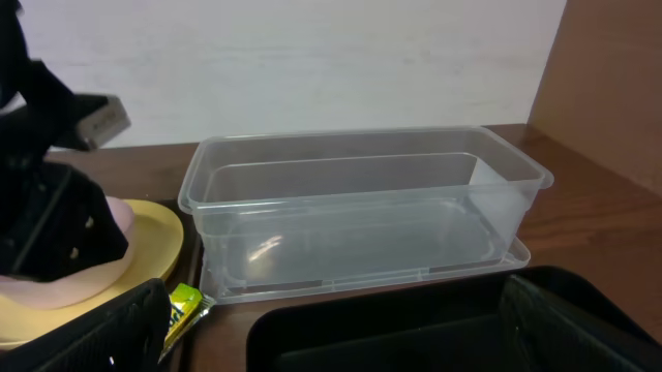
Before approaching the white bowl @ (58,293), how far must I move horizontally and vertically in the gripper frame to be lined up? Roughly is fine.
216 mm to the left / 119 mm down
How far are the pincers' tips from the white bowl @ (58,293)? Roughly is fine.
279 mm
